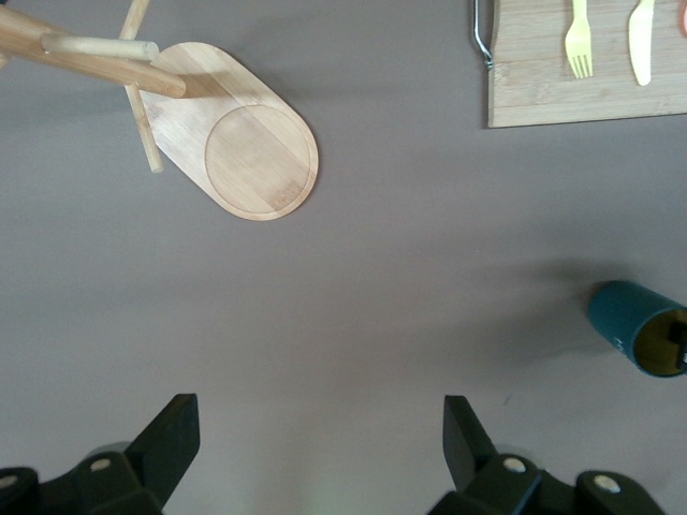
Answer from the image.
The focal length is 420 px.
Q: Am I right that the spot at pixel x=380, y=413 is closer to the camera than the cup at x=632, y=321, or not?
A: no
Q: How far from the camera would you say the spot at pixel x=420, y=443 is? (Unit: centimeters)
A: Close to 59.1 centimeters.
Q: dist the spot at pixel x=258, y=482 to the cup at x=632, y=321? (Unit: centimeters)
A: ~53.8 centimeters
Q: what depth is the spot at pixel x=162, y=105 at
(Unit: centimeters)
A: Around 45.7 centimeters.
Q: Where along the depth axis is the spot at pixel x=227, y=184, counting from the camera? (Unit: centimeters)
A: It's 48.1 centimeters away.
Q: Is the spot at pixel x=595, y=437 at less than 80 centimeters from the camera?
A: yes
